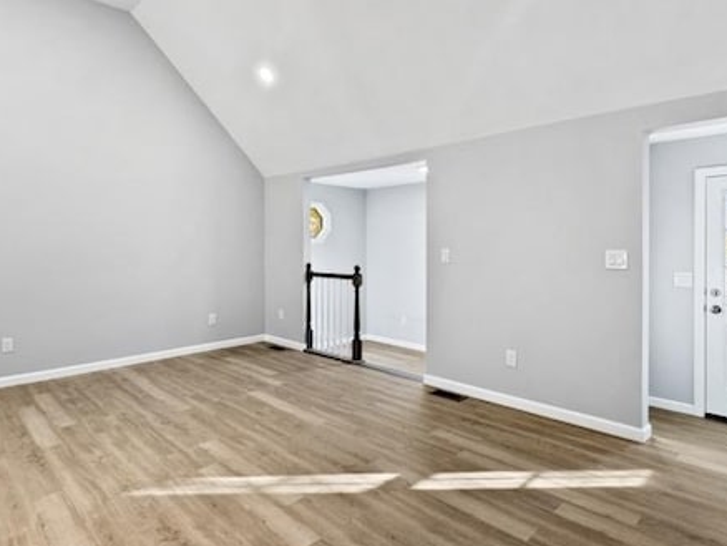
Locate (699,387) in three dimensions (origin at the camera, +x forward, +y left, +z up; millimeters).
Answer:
(3817, -2619, -886)

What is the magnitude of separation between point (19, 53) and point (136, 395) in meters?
3.30

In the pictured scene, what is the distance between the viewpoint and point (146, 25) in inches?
178

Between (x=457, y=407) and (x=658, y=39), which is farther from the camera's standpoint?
(x=457, y=407)

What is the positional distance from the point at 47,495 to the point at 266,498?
45.3 inches

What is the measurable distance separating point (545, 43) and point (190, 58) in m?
3.57

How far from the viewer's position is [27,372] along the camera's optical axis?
3.99 m

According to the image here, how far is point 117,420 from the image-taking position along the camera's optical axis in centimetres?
326

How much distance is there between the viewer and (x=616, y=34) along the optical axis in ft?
8.94

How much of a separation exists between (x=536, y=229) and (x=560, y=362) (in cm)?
101

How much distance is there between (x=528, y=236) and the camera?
361cm

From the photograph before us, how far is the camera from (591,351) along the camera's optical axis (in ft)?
11.1

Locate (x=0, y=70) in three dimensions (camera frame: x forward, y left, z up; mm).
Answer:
(3684, 3262, 1821)

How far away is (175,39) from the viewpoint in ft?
14.6

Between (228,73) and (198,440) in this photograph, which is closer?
(198,440)

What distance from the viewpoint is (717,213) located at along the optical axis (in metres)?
3.73

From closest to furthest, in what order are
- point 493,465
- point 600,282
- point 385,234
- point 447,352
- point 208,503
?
point 208,503
point 493,465
point 600,282
point 447,352
point 385,234

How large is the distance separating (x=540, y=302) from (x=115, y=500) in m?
3.09

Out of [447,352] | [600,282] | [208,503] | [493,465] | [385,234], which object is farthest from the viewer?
[385,234]

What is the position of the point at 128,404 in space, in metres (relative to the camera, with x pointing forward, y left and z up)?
(3.59, 1.94, -1.07)

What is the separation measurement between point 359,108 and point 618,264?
247cm

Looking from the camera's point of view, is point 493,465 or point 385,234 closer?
point 493,465

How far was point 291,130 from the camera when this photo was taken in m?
4.81
